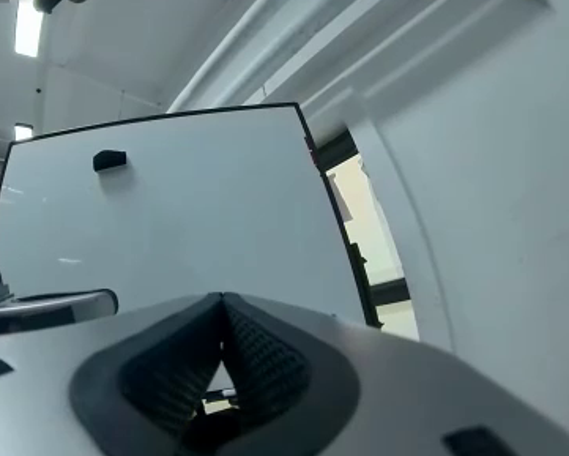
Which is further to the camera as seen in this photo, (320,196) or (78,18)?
(78,18)

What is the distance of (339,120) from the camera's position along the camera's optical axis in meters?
1.232

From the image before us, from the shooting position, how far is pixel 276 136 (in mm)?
827

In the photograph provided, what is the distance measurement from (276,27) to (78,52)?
7.269 ft

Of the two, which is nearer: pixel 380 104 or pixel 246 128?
pixel 246 128

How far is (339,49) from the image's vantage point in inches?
40.29

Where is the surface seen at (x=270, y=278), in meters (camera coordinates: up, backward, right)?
(-0.145, -0.695, -0.038)

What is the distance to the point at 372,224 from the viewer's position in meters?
1.371

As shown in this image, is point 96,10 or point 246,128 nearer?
point 246,128

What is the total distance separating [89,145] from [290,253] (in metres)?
0.789

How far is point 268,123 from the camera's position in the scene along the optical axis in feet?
2.737

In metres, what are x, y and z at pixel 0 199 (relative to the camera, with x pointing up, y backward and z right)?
(0.041, -0.466, -0.984)

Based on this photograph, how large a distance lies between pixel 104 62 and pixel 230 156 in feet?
7.693

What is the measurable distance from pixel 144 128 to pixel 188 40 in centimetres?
189.5

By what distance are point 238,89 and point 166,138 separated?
590 millimetres

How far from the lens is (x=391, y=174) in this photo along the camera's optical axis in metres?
0.968

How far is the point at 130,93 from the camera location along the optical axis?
2107 millimetres

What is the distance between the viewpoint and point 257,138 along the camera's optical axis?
80.4 centimetres

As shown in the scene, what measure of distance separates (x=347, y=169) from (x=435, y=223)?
64.7 centimetres

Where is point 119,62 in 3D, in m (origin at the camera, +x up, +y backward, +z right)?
(1.705, -1.675, -1.670)

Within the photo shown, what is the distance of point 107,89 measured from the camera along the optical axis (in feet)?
6.282
